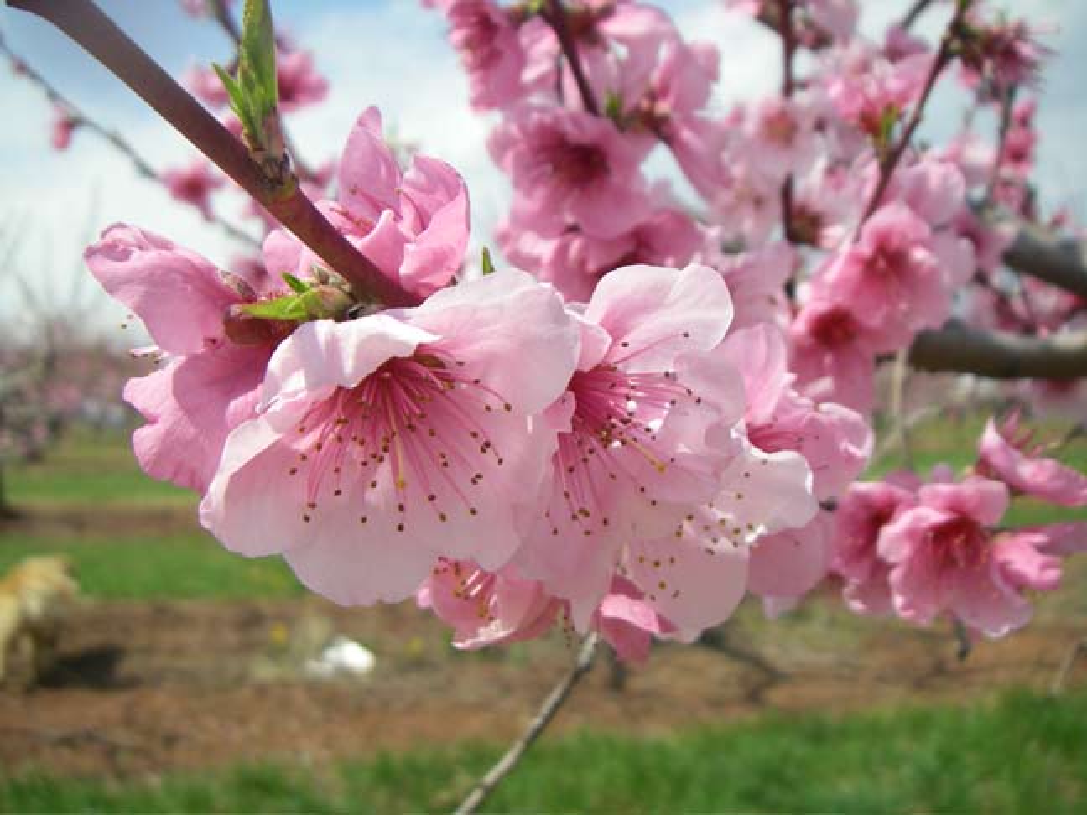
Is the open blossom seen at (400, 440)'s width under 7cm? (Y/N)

Y.

